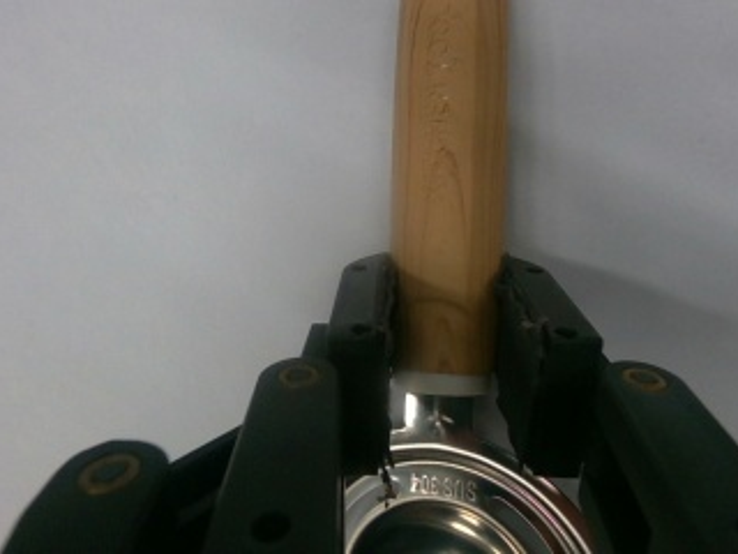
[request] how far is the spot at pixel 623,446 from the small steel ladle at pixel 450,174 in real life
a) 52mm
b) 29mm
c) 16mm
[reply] a) 52mm
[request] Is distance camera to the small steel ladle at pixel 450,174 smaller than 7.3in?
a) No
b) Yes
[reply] b) Yes
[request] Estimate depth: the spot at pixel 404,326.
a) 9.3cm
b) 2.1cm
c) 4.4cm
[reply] a) 9.3cm
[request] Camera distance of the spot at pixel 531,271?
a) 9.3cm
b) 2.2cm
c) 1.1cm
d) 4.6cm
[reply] a) 9.3cm
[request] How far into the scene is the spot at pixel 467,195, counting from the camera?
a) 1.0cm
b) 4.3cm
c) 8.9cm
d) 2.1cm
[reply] c) 8.9cm
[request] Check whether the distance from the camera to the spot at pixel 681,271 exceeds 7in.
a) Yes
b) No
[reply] b) No
